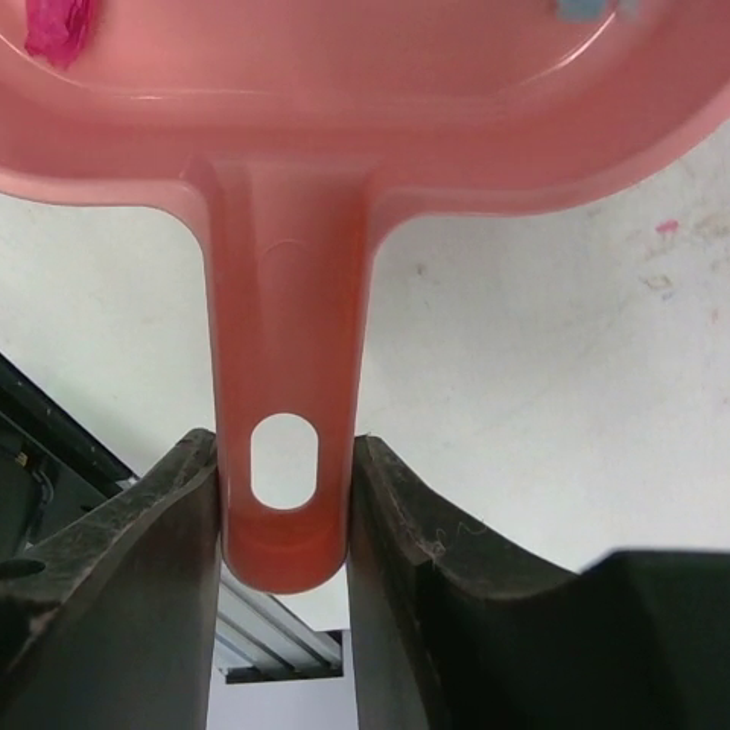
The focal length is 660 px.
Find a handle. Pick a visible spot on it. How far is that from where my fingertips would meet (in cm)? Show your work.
Where the fingertips would meet: at (282, 445), depth ≈ 14.9 cm
Handle: at (289, 254), depth ≈ 10.3 cm
Forward = object depth - fingertip depth = 10.3 - 14.9 = -4.6 cm
Right of the fingertips ≈ 0.2 cm
Down from the fingertips ≈ -3.5 cm
Distance = sqrt(forward^2 + right^2 + down^2) = sqrt((-4.6)^2 + 0.2^2 + (-3.5)^2) = 5.8 cm
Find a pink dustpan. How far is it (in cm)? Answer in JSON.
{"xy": [298, 120], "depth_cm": 11.3}
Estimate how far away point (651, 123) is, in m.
0.095
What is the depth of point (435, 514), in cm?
9.2
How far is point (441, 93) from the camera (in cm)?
11.5
